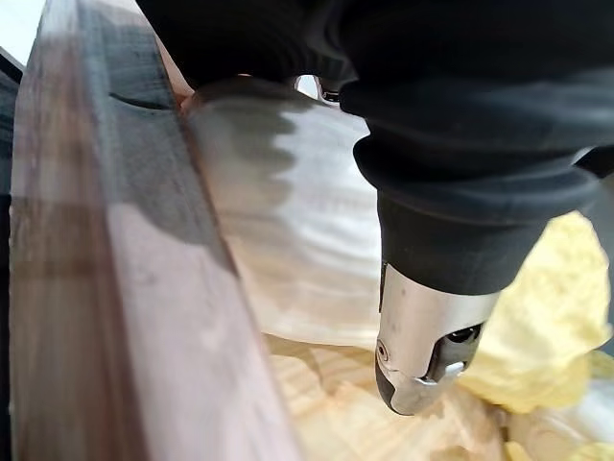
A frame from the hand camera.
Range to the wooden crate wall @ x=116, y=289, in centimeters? 5.7cm
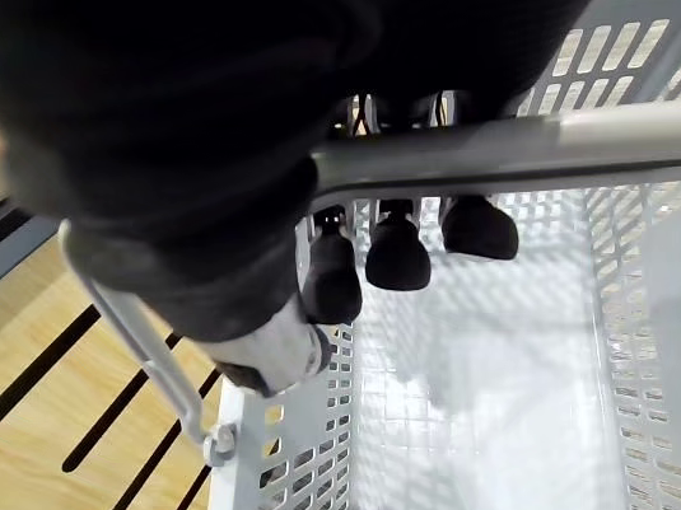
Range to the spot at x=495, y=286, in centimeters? 33.2cm
